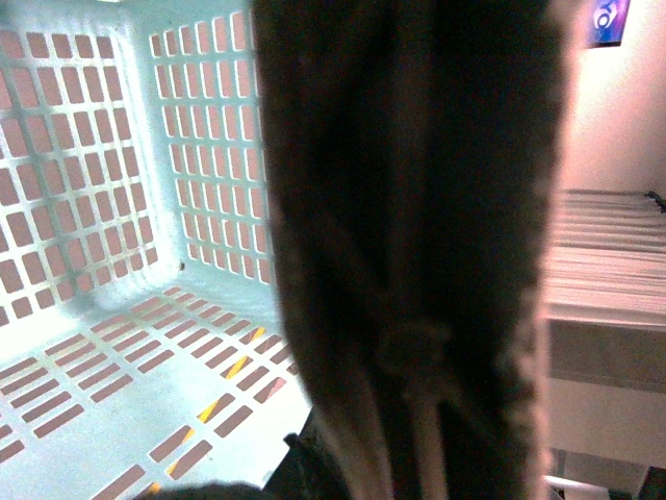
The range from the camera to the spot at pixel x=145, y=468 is eight inches.
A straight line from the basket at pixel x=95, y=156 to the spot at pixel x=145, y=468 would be eight inches long.
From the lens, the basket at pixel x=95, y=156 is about eleven inches away.
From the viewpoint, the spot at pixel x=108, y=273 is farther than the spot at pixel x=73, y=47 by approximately two inches.
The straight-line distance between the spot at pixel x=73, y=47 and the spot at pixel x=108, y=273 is six inches.
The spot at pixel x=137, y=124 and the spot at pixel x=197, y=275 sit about five inches from each other.
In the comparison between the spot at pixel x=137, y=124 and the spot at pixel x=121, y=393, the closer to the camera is the spot at pixel x=121, y=393.
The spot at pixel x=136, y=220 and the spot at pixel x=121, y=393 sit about five inches from each other.
